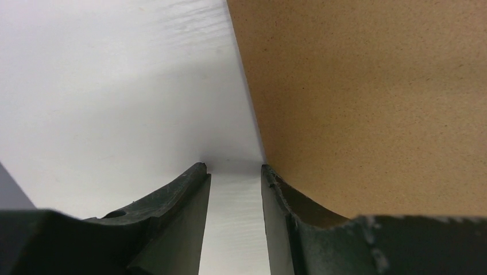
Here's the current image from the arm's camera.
(1) The brown backing board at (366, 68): nearer than 4 cm to the end effector's fingertips? Write 1 for yes and 0 for no.
Solution: 0
